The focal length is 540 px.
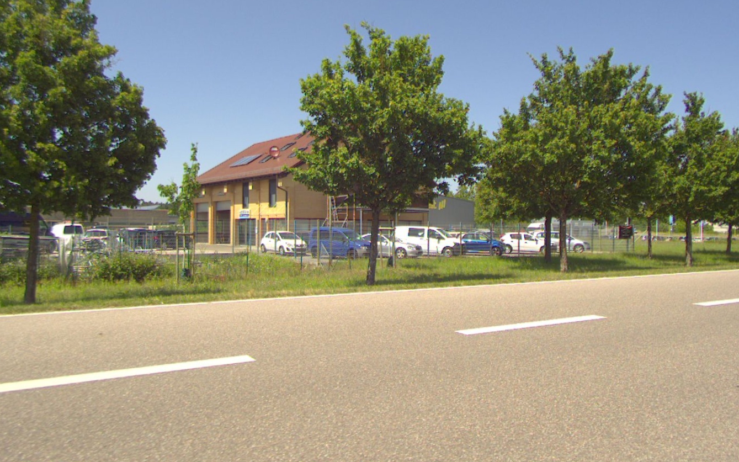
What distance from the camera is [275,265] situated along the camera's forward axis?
24866 mm

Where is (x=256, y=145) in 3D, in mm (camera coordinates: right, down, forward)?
(-12267, -8815, 57703)

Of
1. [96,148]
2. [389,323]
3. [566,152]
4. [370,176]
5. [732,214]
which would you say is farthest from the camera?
[732,214]

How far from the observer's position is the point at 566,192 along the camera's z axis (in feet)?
76.2

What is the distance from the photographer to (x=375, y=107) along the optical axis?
16021mm

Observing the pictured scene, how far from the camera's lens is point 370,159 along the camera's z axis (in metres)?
19.2

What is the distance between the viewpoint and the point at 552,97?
23473mm

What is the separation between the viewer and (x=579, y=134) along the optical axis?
21058mm

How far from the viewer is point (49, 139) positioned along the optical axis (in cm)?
1120

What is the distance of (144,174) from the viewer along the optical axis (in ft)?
40.0

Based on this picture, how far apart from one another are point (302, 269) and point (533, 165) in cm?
1033

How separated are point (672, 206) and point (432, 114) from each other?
64.1 ft

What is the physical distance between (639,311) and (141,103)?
11.4 metres

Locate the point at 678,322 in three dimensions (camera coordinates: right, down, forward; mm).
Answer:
(4507, 1282, 8415)

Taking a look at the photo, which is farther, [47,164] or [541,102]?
[541,102]

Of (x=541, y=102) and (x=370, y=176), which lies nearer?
(x=370, y=176)

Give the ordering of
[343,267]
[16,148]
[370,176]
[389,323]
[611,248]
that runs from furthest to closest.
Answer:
[611,248]
[343,267]
[370,176]
[16,148]
[389,323]

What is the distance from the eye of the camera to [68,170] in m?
11.2

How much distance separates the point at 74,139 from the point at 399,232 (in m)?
26.0

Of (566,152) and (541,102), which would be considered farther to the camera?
(541,102)

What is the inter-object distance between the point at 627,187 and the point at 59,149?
20192 mm

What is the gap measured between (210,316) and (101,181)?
6.31 metres

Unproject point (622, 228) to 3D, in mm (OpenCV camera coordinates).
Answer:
(18903, -169, 42656)
